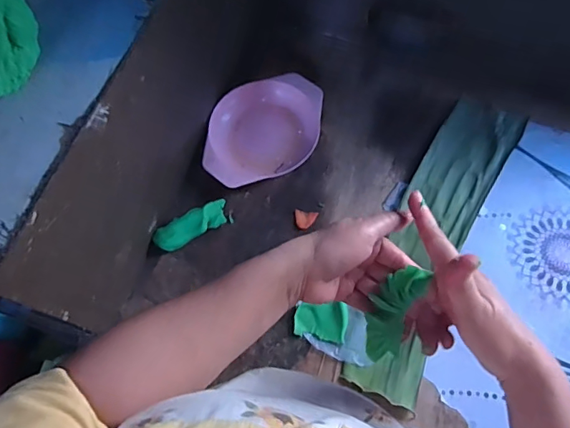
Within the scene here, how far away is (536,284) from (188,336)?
0.44m

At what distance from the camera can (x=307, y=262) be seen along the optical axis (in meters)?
0.36

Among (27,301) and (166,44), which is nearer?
(27,301)

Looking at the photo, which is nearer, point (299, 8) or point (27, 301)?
point (27, 301)

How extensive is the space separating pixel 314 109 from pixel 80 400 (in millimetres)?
461

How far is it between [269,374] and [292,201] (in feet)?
0.90

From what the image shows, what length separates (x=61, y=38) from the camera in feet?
1.42

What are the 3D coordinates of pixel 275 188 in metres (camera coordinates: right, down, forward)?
(-0.012, -0.034, 0.639)

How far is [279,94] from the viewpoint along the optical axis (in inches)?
25.30

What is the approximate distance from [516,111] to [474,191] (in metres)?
0.13

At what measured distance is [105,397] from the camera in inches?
12.35

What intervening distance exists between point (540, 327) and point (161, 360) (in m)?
0.44

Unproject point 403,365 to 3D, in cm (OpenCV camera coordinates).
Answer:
(13.3, 17.0, 53.3)

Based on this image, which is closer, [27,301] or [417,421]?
[27,301]

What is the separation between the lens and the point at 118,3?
0.46 metres

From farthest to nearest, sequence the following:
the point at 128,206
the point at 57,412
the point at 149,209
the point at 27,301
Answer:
the point at 149,209 > the point at 128,206 > the point at 27,301 > the point at 57,412

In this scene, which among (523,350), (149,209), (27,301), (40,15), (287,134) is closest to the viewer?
(523,350)

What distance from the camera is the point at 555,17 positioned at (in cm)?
60.3

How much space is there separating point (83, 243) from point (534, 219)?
1.752 ft

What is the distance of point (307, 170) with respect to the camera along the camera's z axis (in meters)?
0.65

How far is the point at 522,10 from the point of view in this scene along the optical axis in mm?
617

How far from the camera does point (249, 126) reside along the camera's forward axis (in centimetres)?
64.0

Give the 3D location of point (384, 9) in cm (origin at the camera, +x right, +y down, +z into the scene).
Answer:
(14.1, -29.0, 67.1)
